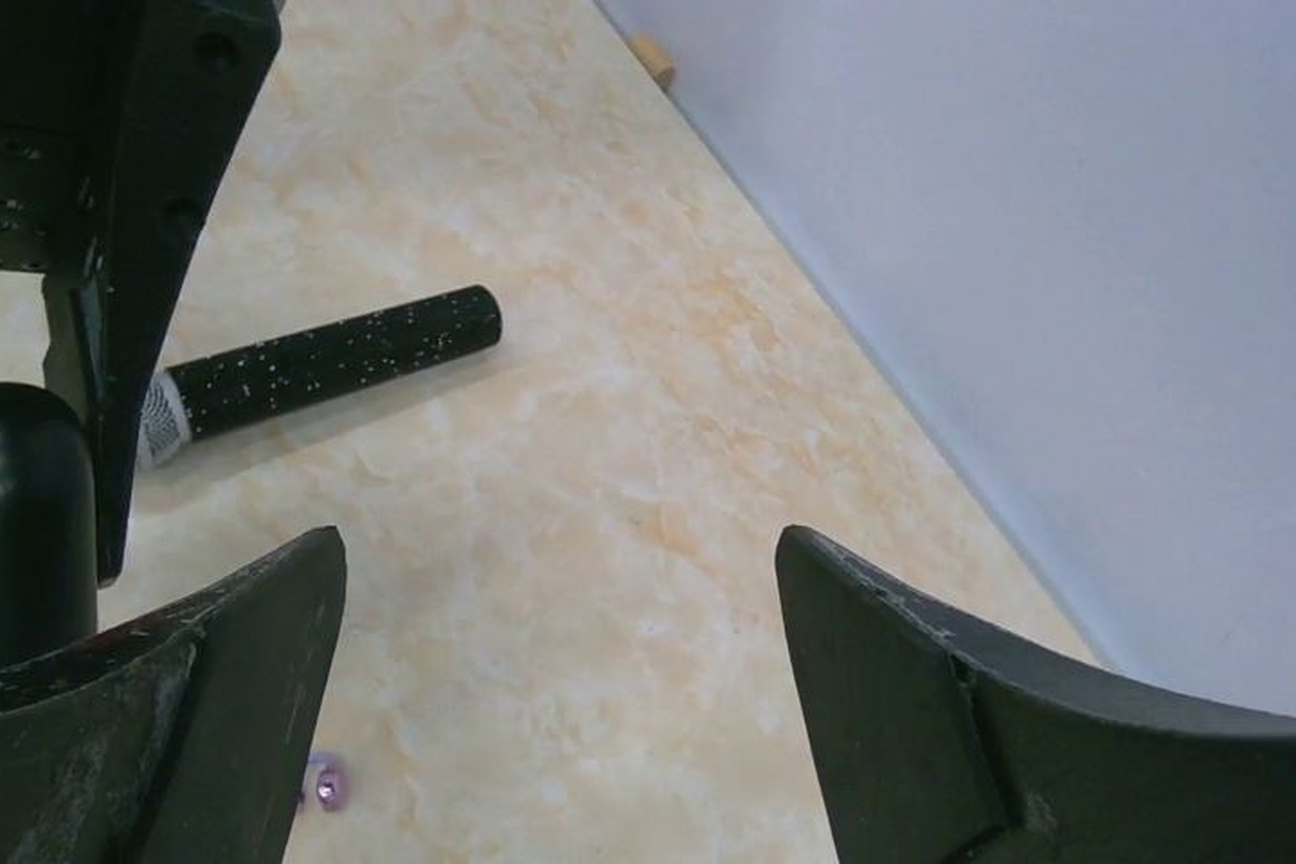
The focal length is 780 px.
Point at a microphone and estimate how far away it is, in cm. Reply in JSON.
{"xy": [245, 386], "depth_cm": 39.1}
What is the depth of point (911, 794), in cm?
9.0
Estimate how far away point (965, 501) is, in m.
0.570
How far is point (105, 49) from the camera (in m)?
0.137
